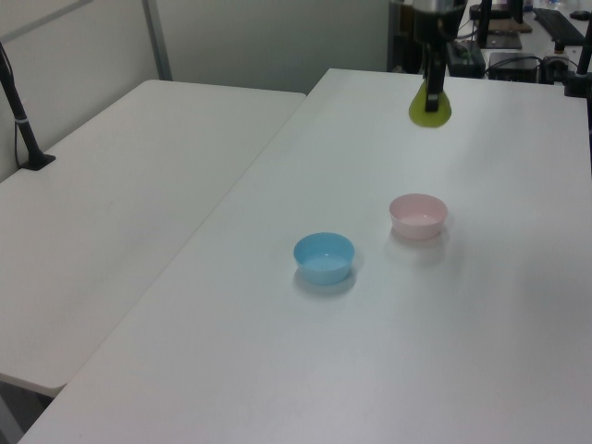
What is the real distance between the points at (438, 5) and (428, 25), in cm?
3.9
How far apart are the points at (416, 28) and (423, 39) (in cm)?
2.3
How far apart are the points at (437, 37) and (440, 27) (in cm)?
1.7
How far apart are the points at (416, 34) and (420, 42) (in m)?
0.01
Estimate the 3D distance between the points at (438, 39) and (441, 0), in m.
0.07
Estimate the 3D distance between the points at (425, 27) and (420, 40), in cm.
2.5
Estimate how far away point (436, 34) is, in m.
0.95
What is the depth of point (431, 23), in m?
0.94
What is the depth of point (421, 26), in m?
0.95
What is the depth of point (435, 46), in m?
0.96
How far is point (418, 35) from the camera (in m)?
0.97
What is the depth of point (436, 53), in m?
0.97
